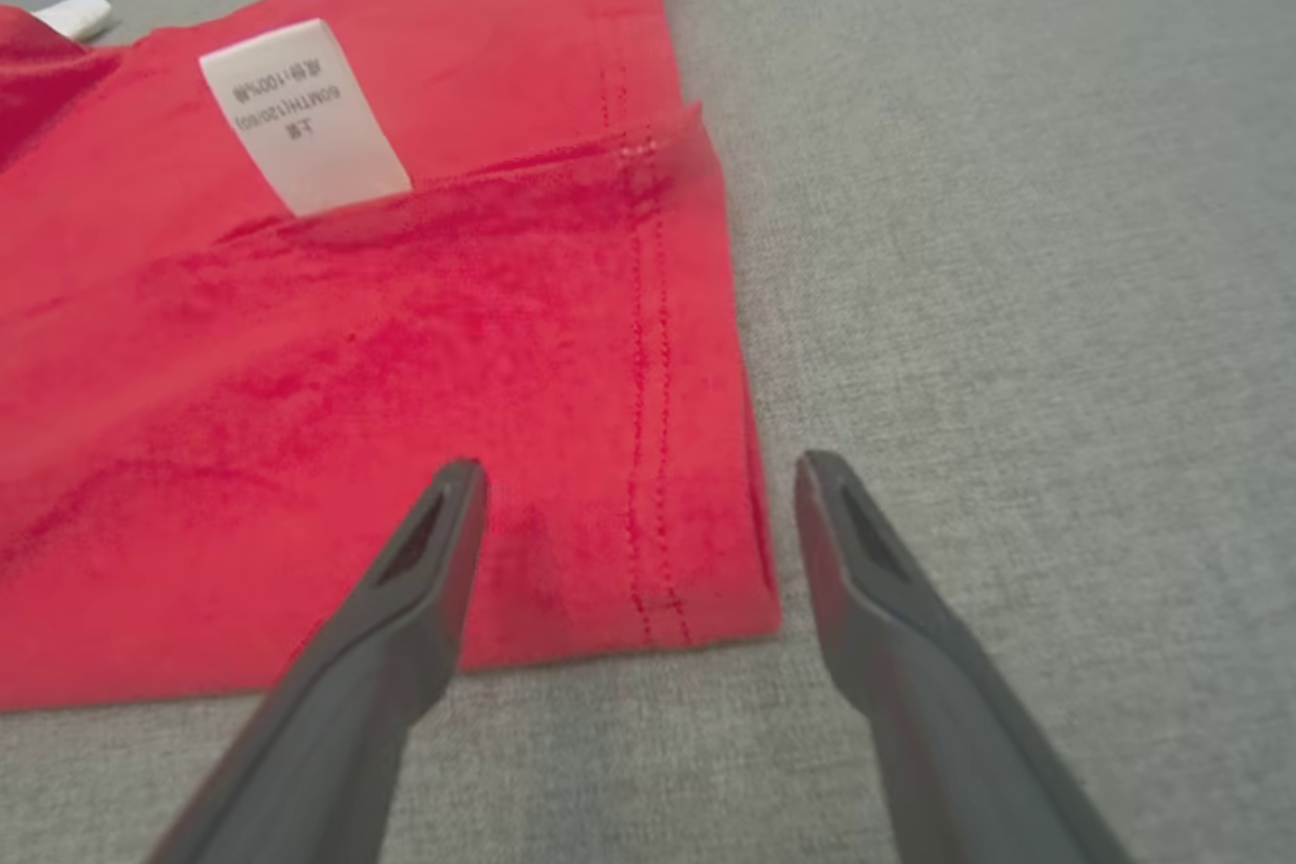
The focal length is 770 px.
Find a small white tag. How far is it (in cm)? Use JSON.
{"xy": [281, 80], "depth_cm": 13.2}
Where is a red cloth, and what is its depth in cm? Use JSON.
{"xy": [88, 400], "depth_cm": 15.6}
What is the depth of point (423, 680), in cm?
8.2
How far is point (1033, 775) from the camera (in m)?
0.06
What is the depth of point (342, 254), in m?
0.16
